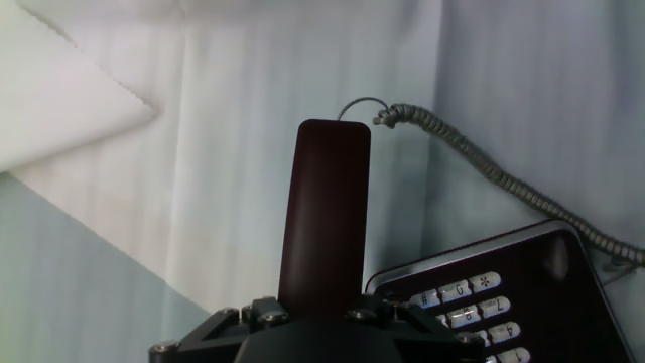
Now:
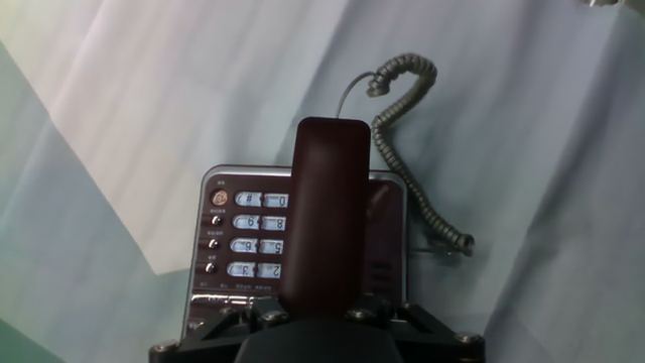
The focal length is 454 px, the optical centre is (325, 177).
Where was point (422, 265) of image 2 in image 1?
[612, 295]
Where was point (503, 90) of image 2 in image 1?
[619, 92]
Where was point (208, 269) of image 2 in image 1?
out of view
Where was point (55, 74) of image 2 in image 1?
[154, 239]
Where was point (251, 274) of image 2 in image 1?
out of view
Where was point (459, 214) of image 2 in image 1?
[625, 230]
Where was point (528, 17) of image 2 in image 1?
[613, 12]
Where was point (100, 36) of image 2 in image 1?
[186, 183]
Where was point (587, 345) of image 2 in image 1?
out of view
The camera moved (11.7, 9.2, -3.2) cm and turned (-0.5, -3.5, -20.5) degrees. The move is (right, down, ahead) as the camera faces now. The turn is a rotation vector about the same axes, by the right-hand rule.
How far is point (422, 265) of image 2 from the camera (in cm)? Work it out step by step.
Same point in image 1: (612, 295)
Lens distortion: small
Corrected for the turn = (612, 295) rotated by (0.5, 3.5, 20.5) degrees = (589, 396)
Disparity in x = 589 - 422 = 167 px
Pixels from centre = 589 - 325 = 264 px
Depth = (focal length * move right - pixels from centre * move ahead) / disparity = (454 * 11.7 - 264 * (-3.2)) / 167 = (5311.8 - (-844.8)) / 167 = 6156.6 / 167 = 36.9 cm
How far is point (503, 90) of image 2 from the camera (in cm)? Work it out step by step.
Same point in image 1: (619, 92)
Lens distortion: small
Corrected for the turn = (619, 92) rotated by (0.5, 3.5, 20.5) degrees = (672, 202)
Disparity in x = 672 - 503 = 169 px
Pixels from centre = 672 - 325 = 347 px
Depth = (focal length * move right - pixels from centre * move ahead) / disparity = (454 * 11.7 - 347 * (-3.2)) / 169 = (5311.8 - (-1110.4)) / 169 = 6422.2 / 169 = 38.0 cm
